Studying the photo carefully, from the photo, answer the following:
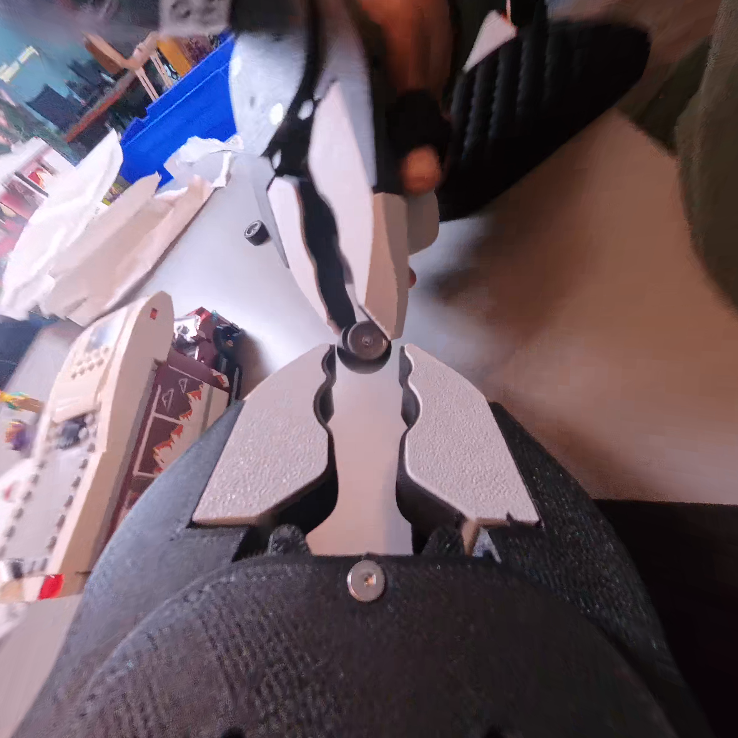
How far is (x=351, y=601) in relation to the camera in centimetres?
4.8

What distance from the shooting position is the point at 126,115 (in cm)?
253.0

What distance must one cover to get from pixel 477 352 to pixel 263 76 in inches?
6.23

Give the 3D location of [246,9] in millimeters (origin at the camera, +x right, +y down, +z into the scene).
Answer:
(-50, -146, 126)

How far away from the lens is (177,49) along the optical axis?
929mm

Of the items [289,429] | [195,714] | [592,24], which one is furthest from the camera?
[592,24]

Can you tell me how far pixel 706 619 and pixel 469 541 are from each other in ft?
0.262

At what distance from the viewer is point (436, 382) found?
0.336 ft

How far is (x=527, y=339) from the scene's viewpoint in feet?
0.519

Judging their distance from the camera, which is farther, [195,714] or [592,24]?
[592,24]

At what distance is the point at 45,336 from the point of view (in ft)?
1.596

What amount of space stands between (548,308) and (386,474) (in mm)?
120

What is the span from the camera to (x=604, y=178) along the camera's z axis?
179 mm

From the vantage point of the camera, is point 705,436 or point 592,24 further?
point 592,24

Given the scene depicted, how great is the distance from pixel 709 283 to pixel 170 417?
274mm

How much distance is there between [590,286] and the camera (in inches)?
6.13

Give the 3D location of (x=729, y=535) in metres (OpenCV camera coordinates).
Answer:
(0.104, 0.048, 0.089)

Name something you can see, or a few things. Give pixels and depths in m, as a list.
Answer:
- hard blue bin (180, 120): 0.516 m
